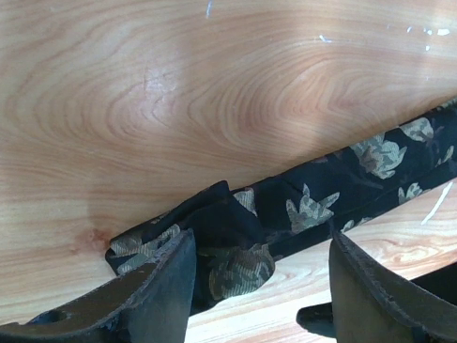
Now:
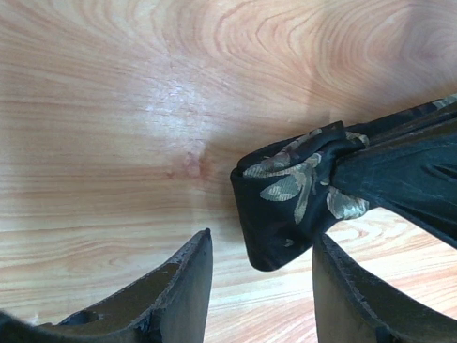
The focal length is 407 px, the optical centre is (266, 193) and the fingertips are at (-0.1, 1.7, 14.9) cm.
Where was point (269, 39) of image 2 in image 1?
[167, 115]
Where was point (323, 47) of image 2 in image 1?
[228, 113]
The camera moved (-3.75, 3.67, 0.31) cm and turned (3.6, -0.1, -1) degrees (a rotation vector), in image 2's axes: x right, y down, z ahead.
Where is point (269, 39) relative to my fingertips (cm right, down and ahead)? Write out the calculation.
Match in image 1: (167, 115)
Lens distortion: small
Corrected for the turn = (167, 115) rotated by (-3.6, 0.1, 1) degrees = (170, 140)
Shift in y = 140 - 39 = 101 px
Pixels from centre = 140 - 193 = -53 px
Depth = (focal length * move down - pixels from centre * move ahead) / shift = (407 * 3.67 - (-53) * 0.31) / 101 = (1493.69 - (-16.43)) / 101 = 1510.12 / 101 = 15.0 cm
Right of the camera = (x - centre x) * depth / focal length = (269 - 266) * 15.0 / 407 = 0.1 cm
Down from the camera = (y - centre y) * depth / focal length = (39 - 193) * 15.0 / 407 = -5.7 cm
Offset = (right, down, depth) - fingertips = (0.1, -5.7, 15.0) - (-0.1, 1.7, 14.9) = (0.2, -7.4, 0.1) cm
Would the fingertips close on that exact spot? no
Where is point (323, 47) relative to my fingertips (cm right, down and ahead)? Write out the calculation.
Match in image 1: (228, 113)
Lens distortion: small
Corrected for the turn = (228, 113) rotated by (-3.6, 0.1, 1) degrees = (230, 139)
Shift in x = 230 - 323 = -93 px
Pixels from centre = 230 - 266 = -36 px
Depth = (focal length * move right - pixels from centre * move ahead) / shift = (407 * (-3.75) - (-36) * 0.31) / (-93) = (-1526.25 - (-11.16)) / (-93) = -1515.09 / (-93) = 16.3 cm
Right of the camera = (x - centre x) * depth / focal length = (323 - 266) * 16.3 / 407 = 2.3 cm
Down from the camera = (y - centre y) * depth / focal length = (47 - 193) * 16.3 / 407 = -5.8 cm
Offset = (right, down, depth) - fingertips = (2.3, -5.8, 16.3) - (-0.1, 1.7, 14.9) = (2.4, -7.5, 1.4) cm
Would the fingertips close on that exact spot? no
